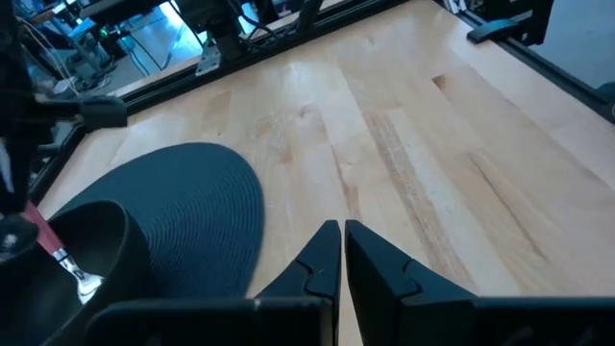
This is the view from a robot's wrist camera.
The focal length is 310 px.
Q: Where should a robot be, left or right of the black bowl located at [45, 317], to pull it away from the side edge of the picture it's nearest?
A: right
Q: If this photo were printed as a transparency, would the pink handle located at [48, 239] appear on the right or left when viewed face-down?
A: right
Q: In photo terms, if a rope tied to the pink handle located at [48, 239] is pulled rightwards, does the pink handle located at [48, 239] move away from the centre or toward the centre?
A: toward the centre
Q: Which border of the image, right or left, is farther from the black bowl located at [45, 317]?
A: right
